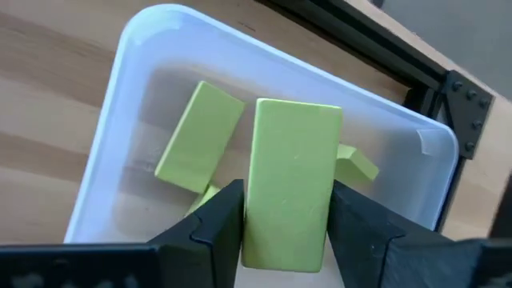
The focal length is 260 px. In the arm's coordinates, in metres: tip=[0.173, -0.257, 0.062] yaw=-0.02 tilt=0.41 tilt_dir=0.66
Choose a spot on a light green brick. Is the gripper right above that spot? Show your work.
Light green brick: at (292, 184)
Where the gripper would land: (285, 188)
Gap right in the picture ≈ -0.006 m, after correcting for the viewing angle (in raw pixels, the point is right of the landing spot)
Gap up in the picture ≈ 0.007 m
Picture right, in the arm's axes = (cos(yaw), sin(yaw)) = (cos(-0.02), sin(-0.02)) = (1.000, -0.020)
Picture up, in the arm's axes = (-sin(yaw), cos(yaw)) = (0.020, 1.000)
Move = gap right * picture right + gap up * picture up = -0.006 * (1.000, -0.020) + 0.007 * (0.020, 1.000) = (-0.006, 0.007) m
Goal = tip + move = (0.173, -0.257) + (-0.006, 0.007) = (0.167, -0.250) m
Length of the move = sqrt((-0.006)^2 + 0.007^2) = 0.009 m
Lined up (within 0.02 m)? 0.009 < 0.02, so yes
